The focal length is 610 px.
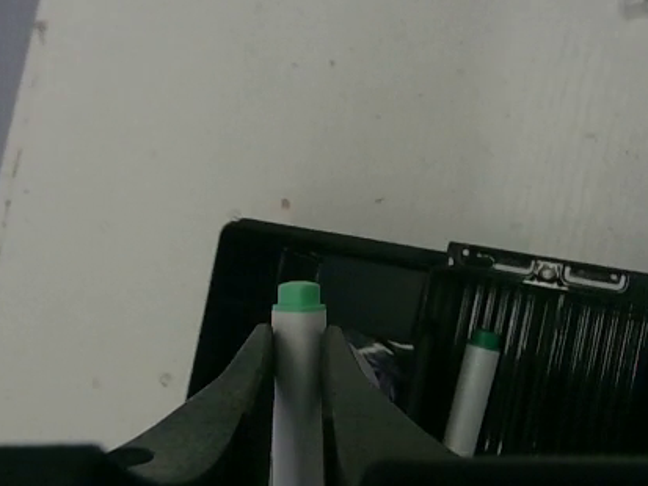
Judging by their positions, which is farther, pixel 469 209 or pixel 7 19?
pixel 7 19

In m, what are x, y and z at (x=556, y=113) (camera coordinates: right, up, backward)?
(0.094, 0.052, -0.248)

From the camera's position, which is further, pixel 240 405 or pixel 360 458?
pixel 240 405

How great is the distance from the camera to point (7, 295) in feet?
1.187

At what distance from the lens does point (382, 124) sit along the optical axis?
27.9 centimetres

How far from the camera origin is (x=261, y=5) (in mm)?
317

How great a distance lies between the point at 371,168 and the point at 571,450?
5.59 inches

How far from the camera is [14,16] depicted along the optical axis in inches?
15.84

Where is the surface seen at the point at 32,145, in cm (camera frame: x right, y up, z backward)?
(-17.7, 5.9, -37.3)

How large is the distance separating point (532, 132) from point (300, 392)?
0.528 ft

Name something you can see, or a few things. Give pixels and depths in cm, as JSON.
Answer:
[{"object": "black organiser tray", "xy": [229, 311], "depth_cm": 24.3}, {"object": "green cap", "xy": [300, 297], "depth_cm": 14.9}]

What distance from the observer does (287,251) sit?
257 millimetres

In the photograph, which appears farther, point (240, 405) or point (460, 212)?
point (460, 212)

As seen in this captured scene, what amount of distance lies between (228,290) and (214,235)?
7.0cm

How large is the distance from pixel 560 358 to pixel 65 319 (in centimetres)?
26.0

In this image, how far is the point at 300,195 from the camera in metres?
0.291

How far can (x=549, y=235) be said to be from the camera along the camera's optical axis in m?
0.241

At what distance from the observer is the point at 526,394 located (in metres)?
0.224
